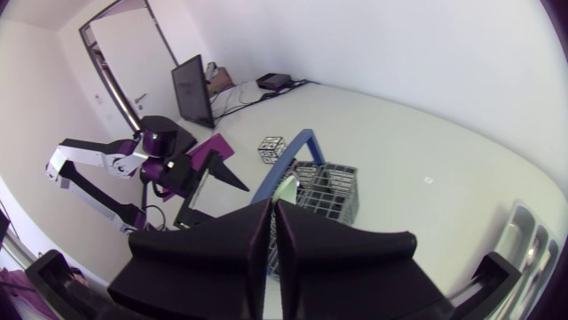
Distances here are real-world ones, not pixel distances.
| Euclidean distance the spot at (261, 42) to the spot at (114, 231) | 2010 millimetres |
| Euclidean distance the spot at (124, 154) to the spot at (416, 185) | 592 millimetres |
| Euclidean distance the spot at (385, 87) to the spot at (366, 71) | 95 millimetres |
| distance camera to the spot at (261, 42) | 1178 millimetres |
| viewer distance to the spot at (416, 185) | 372 millimetres |
